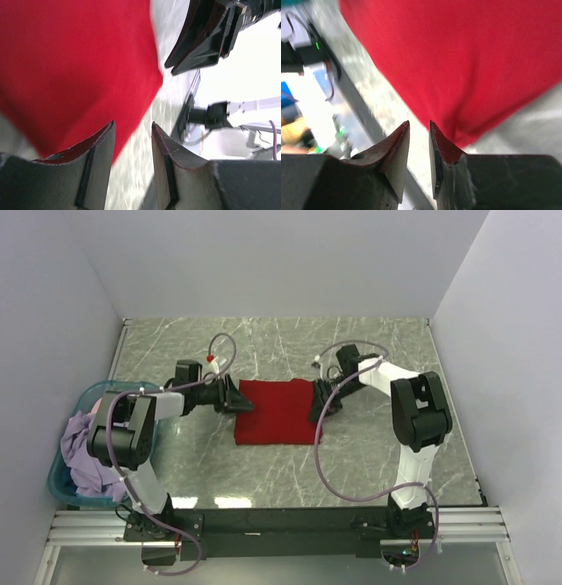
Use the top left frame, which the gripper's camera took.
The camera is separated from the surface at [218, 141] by 1.08 m.
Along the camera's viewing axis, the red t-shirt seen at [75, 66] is 0.17 m out.
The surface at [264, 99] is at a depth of 0.46 m.
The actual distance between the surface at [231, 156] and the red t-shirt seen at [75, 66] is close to 1.18 m.
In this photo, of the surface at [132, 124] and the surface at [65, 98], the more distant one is the surface at [132, 124].
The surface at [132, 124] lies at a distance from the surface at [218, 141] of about 0.96 m.
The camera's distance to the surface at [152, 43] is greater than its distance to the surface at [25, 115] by 0.19 m.
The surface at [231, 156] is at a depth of 1.09 m.
